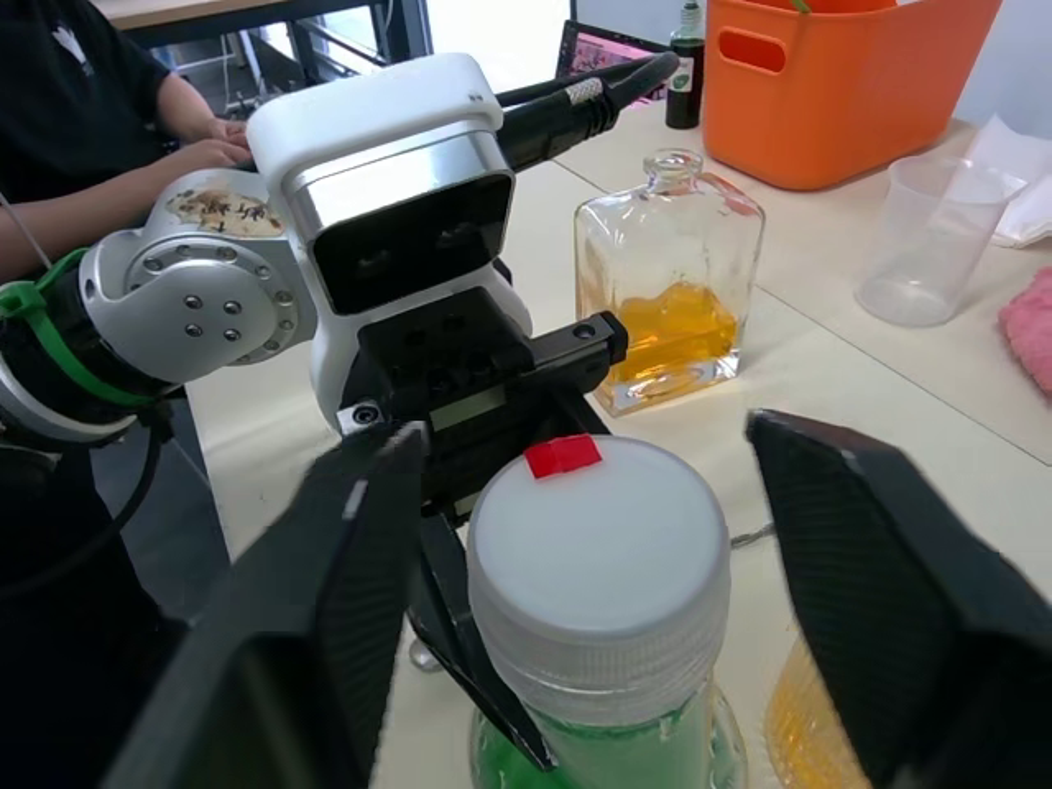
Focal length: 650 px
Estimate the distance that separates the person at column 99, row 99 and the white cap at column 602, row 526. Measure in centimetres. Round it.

Roughly 114 centimetres

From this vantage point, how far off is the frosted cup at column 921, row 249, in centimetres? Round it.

Roughly 41 centimetres

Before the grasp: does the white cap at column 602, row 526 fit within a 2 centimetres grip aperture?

No

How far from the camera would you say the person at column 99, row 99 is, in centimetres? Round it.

Roughly 93 centimetres

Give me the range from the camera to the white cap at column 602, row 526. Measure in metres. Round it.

Roughly 0.09 metres

